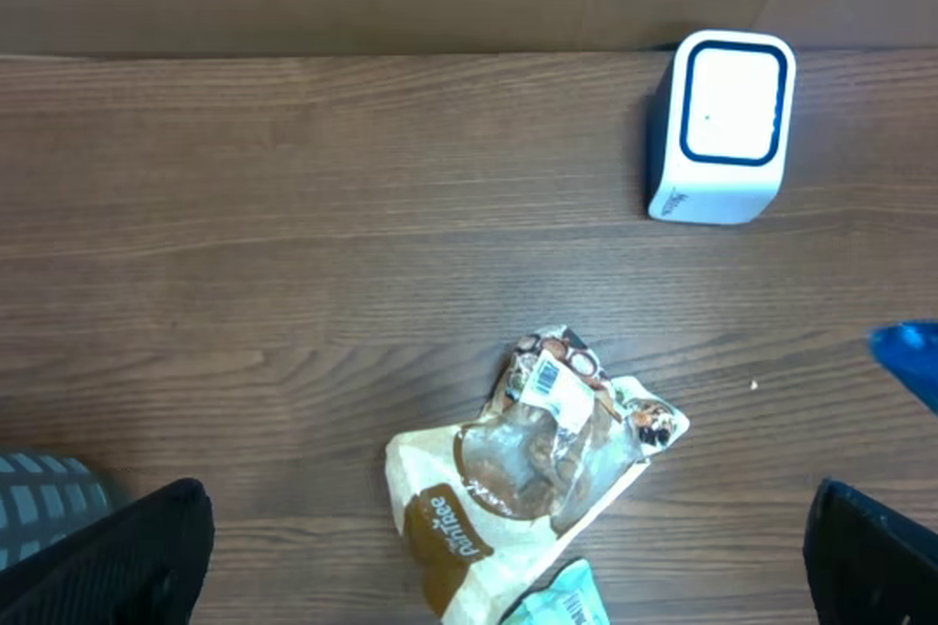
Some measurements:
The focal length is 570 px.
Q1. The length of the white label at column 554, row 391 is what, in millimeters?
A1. 50 millimeters

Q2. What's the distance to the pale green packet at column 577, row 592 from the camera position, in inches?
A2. 15.2 inches

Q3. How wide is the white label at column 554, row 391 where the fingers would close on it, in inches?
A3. 1.2 inches

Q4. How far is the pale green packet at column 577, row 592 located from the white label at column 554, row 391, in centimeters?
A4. 14.1 centimeters

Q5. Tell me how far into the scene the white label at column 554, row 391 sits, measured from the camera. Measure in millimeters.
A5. 384 millimeters

